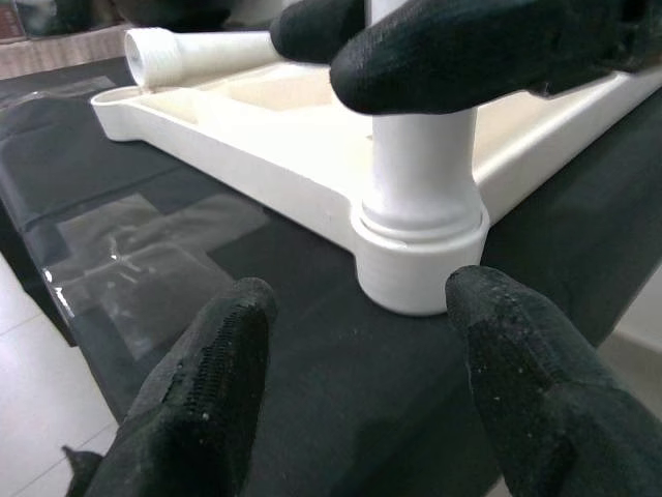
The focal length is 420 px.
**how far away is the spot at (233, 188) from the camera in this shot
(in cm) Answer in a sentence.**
Looking through the camera, the spot at (233, 188) is about 28.0 centimeters away.

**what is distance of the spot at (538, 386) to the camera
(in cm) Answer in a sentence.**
The depth at the spot at (538, 386) is 6.2 centimeters.

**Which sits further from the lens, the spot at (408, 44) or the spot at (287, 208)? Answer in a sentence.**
Out of the spot at (287, 208) and the spot at (408, 44), the one further from the camera is the spot at (287, 208).

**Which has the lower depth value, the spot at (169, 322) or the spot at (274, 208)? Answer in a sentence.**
Depth-wise, of the spot at (169, 322) and the spot at (274, 208), the nearer is the spot at (169, 322).

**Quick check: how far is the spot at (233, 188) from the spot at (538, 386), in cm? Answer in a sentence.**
Measured in 3D, the distance from the spot at (233, 188) to the spot at (538, 386) is 24.6 centimeters.

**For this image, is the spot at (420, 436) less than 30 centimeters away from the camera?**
Yes.

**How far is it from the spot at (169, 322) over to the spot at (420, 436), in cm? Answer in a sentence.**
The real-world distance between the spot at (169, 322) and the spot at (420, 436) is approximately 11.6 centimeters.

